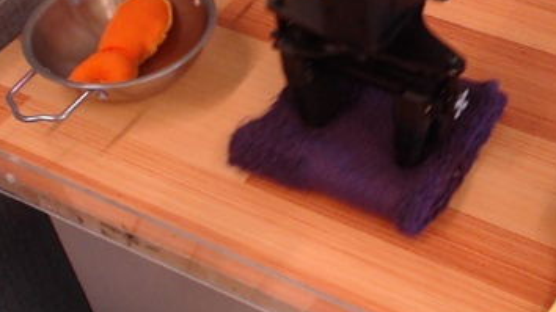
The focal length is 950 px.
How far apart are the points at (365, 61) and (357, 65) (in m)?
0.004
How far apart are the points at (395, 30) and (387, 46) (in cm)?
1.1
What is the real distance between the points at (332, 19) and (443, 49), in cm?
5.1
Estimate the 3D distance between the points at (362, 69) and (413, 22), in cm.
3.3
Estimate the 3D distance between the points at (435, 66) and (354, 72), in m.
0.052
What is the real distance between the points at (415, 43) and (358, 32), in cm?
2.6
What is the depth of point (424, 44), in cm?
42.3
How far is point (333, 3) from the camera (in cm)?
41.5
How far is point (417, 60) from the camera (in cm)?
41.5
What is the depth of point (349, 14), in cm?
41.4
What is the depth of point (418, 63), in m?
0.416
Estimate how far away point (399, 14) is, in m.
0.429
